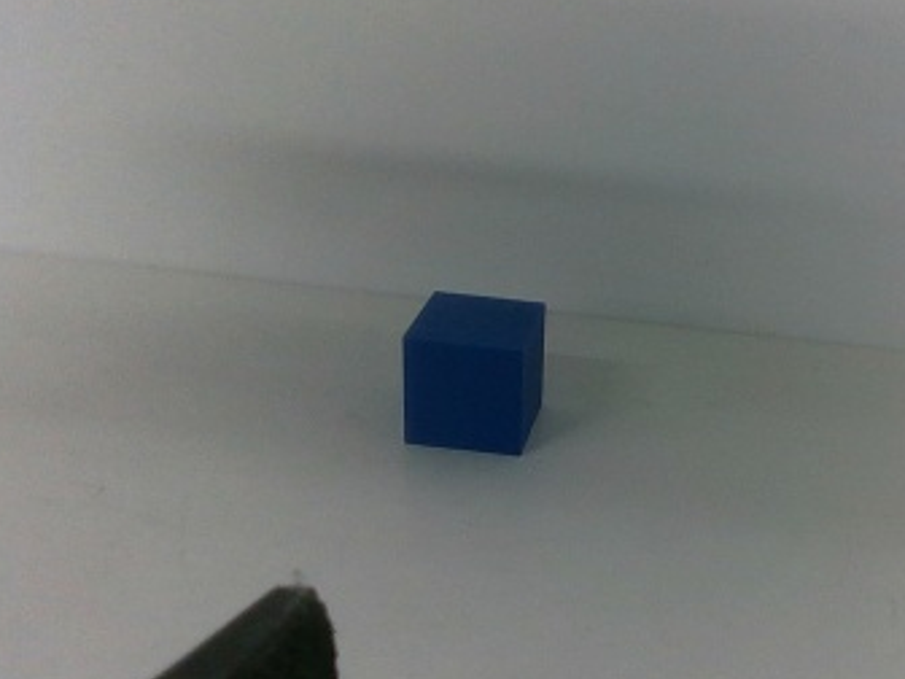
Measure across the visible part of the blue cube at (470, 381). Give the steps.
Real size ≈ 6.7 cm
Edge pixels: (464, 448), (479, 298)
Size in the image = √((479 - 464)² + (448 - 298)²) = 151 px
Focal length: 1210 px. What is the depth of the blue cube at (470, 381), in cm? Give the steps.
Distance = focal length × real size / size in the image = 1210 × 6.7 / 151 = 53.7 cm
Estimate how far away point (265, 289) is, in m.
0.663
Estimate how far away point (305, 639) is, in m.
0.109
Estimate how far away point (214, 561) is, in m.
0.434
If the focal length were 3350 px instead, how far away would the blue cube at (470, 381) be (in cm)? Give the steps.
Distance = focal length × real size / size in the image = 3350 × 6.7 / 151 = 148.6 cm
